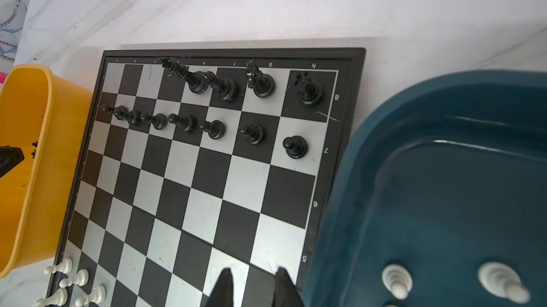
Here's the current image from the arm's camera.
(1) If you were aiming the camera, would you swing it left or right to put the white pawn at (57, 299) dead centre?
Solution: left
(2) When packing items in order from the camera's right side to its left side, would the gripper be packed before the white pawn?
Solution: yes
